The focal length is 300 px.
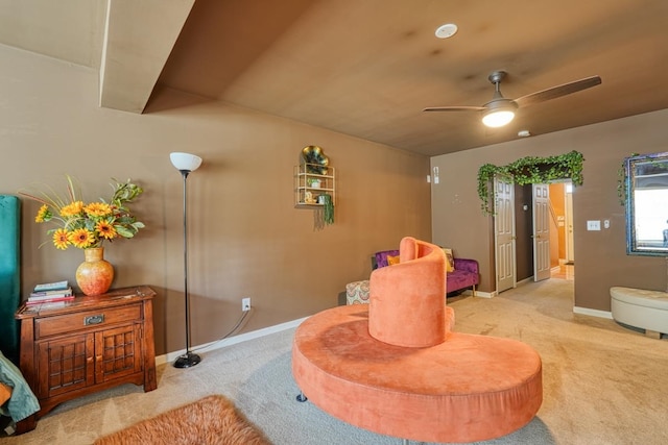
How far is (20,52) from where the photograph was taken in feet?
7.20

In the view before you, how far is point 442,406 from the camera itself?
1.11m

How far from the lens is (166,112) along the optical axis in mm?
2771

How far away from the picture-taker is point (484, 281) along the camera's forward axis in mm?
4965

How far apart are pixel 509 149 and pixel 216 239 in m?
4.47

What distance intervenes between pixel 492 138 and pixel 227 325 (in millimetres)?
4374

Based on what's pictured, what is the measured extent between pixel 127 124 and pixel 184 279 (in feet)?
4.78

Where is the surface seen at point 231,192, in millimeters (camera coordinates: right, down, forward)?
(-1076, -317, 3158)

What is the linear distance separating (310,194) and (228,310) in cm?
162

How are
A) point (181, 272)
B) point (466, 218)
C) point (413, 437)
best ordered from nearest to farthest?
point (413, 437) < point (181, 272) < point (466, 218)

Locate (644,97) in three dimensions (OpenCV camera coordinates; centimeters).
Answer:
(319, -129, 310)

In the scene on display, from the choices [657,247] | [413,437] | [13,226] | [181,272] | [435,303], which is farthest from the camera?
[657,247]

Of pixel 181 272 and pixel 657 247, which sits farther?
pixel 657 247

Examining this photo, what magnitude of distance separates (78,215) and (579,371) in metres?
4.04

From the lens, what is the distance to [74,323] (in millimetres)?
1997

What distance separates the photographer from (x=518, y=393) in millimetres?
1156

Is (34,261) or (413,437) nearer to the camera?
(413,437)

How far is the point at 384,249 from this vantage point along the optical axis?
4.73 meters

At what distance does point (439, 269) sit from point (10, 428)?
2665 mm

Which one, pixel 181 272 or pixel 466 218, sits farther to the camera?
pixel 466 218

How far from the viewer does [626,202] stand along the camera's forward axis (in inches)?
145

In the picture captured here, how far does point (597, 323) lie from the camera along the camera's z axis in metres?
3.62

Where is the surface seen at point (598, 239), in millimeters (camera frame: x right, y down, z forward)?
(3439, 217, 3922)
